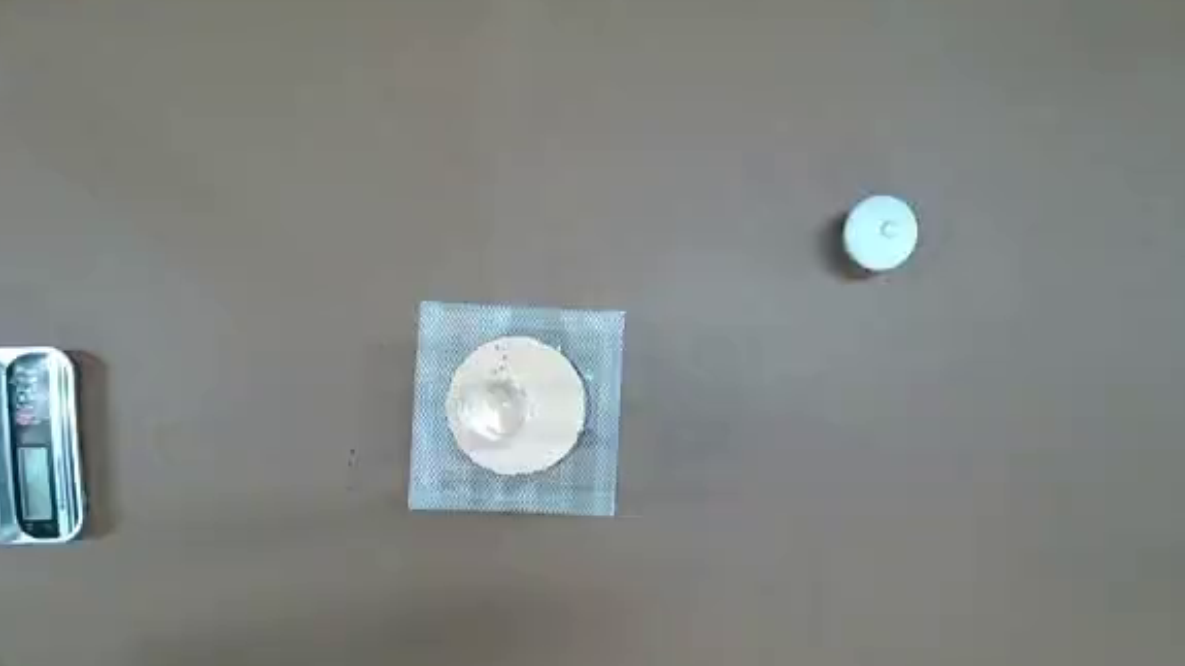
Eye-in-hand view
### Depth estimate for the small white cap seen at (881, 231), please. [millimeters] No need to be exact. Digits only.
562

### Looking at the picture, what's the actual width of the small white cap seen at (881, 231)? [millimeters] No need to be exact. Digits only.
52

